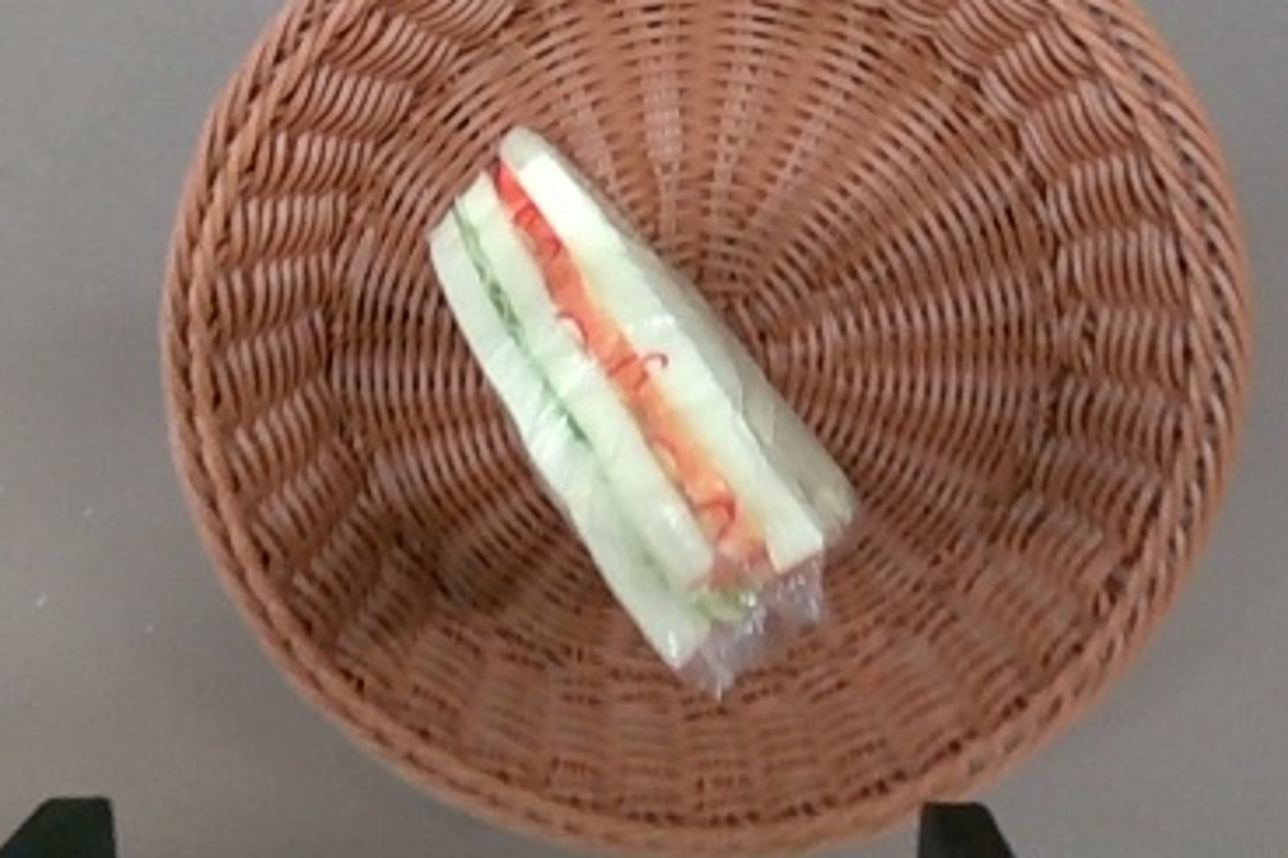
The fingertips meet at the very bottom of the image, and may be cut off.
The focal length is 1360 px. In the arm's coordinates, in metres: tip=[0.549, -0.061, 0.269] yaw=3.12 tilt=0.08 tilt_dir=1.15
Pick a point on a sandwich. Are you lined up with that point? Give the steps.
Sandwich: pixel (642, 404)
Where the gripper would land: (594, 442)
Offset right in the picture ≈ 0.012 m
Offset up in the picture ≈ 0.009 m
Picture right, in the arm's axes = (cos(yaw), sin(yaw)) = (cos(3.12), sin(3.12)) = (-1.000, 0.022)
Picture up, in the arm's axes = (-sin(yaw), cos(yaw)) = (-0.022, -1.000)
Move = offset right × picture right + offset up × picture up = 0.012 × (-1.000, 0.022) + 0.009 × (-0.022, -1.000) = (-0.012, -0.009) m
Target = tip + move = (0.549, -0.061) + (-0.012, -0.009) = (0.537, -0.070) m
Distance to move = √((-0.012)² + (-0.009)²) = 0.015 m
Lined up (within 0.02 m)? 0.015 < 0.02, so yes
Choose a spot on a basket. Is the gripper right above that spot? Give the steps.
Basket: pixel (1002, 225)
Where the gripper would land: (594, 442)
Offset right in the picture ≈ 0.115 m
Offset up in the picture ≈ 0.041 m
Picture right, in the arm's axes = (cos(yaw), sin(yaw)) = (cos(3.12), sin(3.12)) = (-1.000, 0.022)
Picture up, in the arm's axes = (-sin(yaw), cos(yaw)) = (-0.022, -1.000)
Move = offset right × picture right + offset up × picture up = 0.115 × (-1.000, 0.022) + 0.041 × (-0.022, -1.000) = (-0.116, -0.038) m
Target = tip + move = (0.549, -0.061) + (-0.116, -0.038) = (0.433, -0.099) m
Distance to move = √((-0.116)² + (-0.038)²) = 0.122 m
Lined up (within 0.02 m)? 0.122 ≥ 0.02, so no
